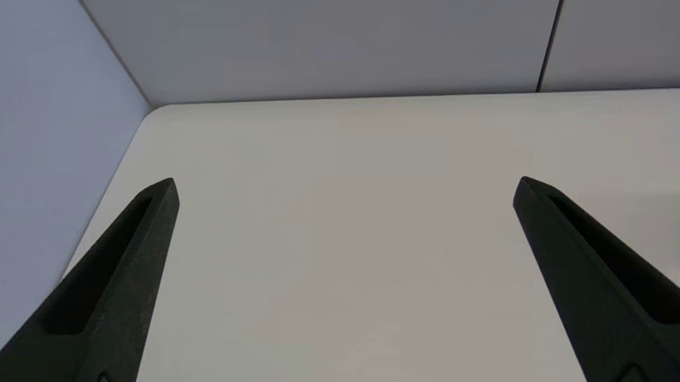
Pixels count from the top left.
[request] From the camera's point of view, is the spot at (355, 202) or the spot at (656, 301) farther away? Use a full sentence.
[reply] Between the spot at (355, 202) and the spot at (656, 301), the one that lies farther from the camera is the spot at (355, 202).
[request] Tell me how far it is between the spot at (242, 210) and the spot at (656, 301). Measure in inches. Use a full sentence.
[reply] From the spot at (242, 210) to the spot at (656, 301) it is 13.6 in.
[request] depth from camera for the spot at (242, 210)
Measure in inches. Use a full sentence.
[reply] The distance between the lens and the spot at (242, 210) is 15.6 in.
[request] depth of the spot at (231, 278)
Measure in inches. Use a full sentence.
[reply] The spot at (231, 278) appears at a camera distance of 14.0 in.
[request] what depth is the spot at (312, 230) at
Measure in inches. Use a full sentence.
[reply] The camera depth at the spot at (312, 230) is 14.6 in.
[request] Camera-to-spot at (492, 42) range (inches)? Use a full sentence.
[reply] The estimated depth of the spot at (492, 42) from the camera is 15.3 in.
